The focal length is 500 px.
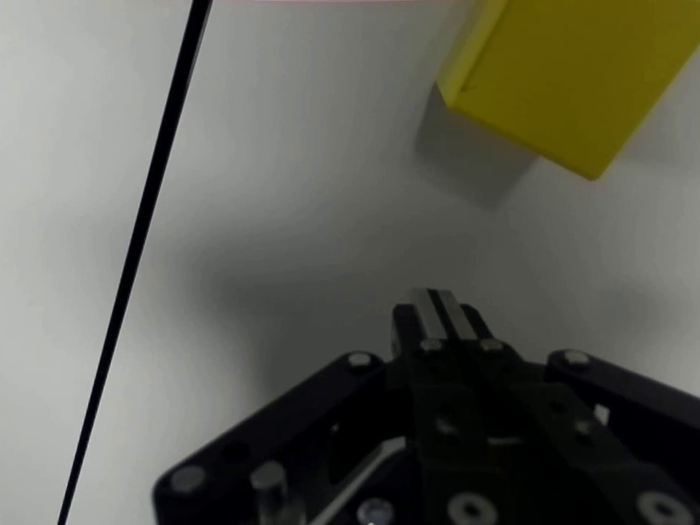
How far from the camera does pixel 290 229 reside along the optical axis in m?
0.215

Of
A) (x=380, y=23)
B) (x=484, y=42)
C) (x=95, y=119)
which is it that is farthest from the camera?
(x=95, y=119)

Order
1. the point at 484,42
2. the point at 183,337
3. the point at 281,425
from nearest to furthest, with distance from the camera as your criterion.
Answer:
the point at 281,425 < the point at 484,42 < the point at 183,337

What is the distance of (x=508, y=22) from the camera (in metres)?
0.126

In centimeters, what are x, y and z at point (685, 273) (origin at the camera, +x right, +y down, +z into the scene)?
(13.6, 0.5, 20.8)

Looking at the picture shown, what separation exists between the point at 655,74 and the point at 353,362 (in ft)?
0.346

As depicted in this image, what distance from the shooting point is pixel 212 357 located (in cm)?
24.9

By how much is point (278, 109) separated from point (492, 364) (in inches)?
5.02

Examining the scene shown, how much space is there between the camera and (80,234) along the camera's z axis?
0.225m

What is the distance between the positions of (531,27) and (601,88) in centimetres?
2.5

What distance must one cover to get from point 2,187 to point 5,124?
0.097 feet

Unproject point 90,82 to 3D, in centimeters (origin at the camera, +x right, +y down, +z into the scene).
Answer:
(-10.3, -7.1, 19.5)

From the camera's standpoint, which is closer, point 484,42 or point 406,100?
point 484,42

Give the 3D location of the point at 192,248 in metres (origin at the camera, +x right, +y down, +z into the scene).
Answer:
(-0.071, -0.006, 0.223)

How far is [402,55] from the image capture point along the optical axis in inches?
7.13

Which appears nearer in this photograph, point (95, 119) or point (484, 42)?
point (484, 42)

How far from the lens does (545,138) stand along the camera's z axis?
139 millimetres

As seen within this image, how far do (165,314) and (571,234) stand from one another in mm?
187

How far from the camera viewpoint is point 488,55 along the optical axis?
0.130 meters

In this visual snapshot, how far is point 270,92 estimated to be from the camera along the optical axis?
0.191 meters

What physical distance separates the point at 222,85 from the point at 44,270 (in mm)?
130

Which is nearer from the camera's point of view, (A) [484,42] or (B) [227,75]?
(A) [484,42]

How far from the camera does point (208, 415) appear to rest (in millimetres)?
267
